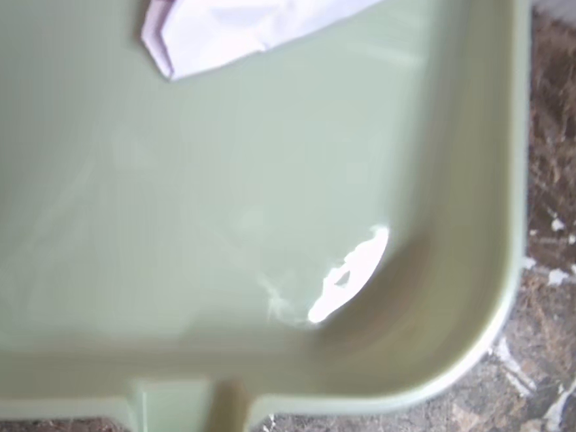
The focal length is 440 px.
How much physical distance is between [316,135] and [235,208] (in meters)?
0.02

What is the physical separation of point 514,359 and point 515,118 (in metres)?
0.21

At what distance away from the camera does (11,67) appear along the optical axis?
0.09 meters

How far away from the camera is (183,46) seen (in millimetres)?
97

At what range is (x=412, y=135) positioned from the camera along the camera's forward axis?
4.26 inches

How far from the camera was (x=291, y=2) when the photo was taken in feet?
0.34

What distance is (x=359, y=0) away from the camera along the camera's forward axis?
0.11 m

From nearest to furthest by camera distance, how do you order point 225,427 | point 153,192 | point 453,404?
point 225,427
point 153,192
point 453,404

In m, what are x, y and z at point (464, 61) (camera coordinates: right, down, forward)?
(0.035, -0.030, 0.109)

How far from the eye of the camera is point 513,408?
26.6 cm

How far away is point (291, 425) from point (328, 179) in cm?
18.6

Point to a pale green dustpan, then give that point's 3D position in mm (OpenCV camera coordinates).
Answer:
[116,197], at (-38, -4, 92)

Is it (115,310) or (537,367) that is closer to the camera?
(115,310)

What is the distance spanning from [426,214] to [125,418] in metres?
0.07

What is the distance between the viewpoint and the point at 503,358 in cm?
27.1

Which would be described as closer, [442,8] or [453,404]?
[442,8]

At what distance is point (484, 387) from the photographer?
0.27m

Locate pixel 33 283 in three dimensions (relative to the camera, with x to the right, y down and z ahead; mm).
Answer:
(-55, 13, 85)
